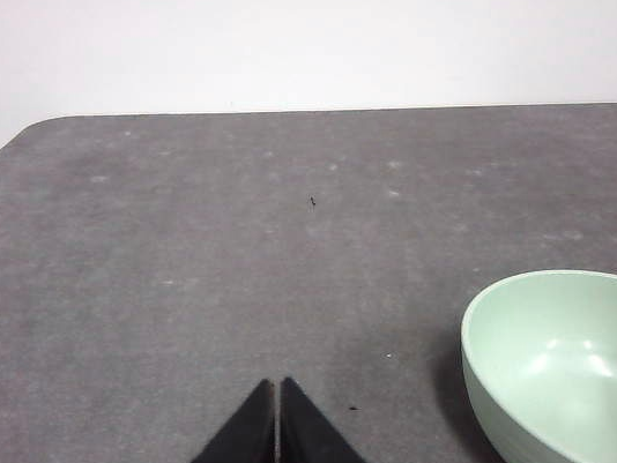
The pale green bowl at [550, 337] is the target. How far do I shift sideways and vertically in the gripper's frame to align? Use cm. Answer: right: 14.7, then down: 6.4
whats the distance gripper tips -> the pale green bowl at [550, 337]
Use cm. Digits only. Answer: 21.9
